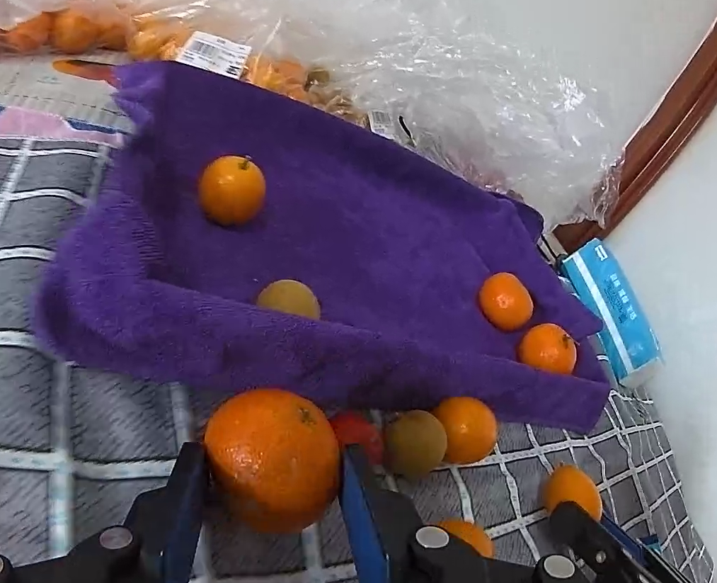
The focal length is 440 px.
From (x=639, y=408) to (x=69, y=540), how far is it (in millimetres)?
515

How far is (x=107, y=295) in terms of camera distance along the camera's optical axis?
108 millimetres

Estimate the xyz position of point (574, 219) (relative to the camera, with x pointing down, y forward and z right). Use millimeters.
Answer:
(-112, 583, 322)

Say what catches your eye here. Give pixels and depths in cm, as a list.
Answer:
- purple towel (350,249): 25.0 cm

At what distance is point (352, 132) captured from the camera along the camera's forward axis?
309 mm

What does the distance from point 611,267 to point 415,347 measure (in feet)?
1.232

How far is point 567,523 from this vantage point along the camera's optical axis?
0.176m

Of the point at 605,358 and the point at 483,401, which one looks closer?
the point at 483,401

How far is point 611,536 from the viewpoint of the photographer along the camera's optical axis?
6.17 inches

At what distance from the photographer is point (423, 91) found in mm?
360

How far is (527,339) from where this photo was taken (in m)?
0.274

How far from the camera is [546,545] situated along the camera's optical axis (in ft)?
0.618

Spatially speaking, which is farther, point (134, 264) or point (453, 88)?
point (453, 88)

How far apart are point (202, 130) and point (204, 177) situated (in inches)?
2.80

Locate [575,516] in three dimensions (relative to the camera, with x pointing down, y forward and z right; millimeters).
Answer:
(102, 174, 112)

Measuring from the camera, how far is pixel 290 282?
0.552ft

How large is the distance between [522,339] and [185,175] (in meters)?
0.245
